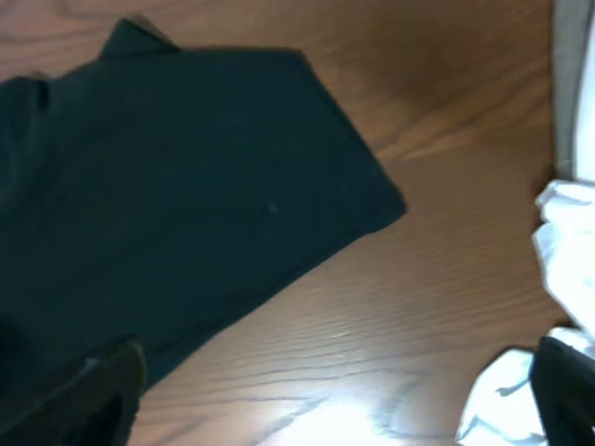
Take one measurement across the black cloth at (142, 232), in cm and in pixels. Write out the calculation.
True size ≈ 29.7 cm
Opposite edges: (78, 68), (190, 352)
Size in pixels = √((190 - 78)² + (352 - 68)²) = 305 px
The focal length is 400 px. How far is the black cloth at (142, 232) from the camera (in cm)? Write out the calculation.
Distance from the camera = focal length · true size / size in pixels = 400 · 29.7 / 305 = 39.0 cm
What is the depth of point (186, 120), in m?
0.376
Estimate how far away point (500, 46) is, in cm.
34.2
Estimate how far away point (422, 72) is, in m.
0.350
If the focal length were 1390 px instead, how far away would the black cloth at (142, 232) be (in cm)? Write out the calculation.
Distance from the camera = focal length · true size / size in pixels = 1390 · 29.7 / 305 = 135.4 cm
